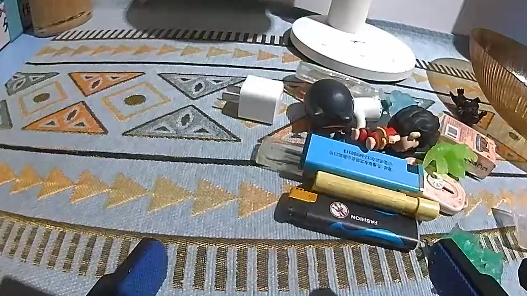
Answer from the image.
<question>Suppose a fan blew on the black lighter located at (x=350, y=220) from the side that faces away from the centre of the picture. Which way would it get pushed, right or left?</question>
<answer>left</answer>
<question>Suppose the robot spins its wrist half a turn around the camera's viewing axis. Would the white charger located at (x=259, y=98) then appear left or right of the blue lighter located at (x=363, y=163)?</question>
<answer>right</answer>
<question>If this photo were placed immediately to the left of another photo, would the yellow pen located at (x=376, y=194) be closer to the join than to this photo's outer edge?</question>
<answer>yes</answer>
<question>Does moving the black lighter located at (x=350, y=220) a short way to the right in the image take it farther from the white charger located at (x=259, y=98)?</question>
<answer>yes</answer>
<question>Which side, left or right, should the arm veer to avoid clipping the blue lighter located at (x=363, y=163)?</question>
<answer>left</answer>
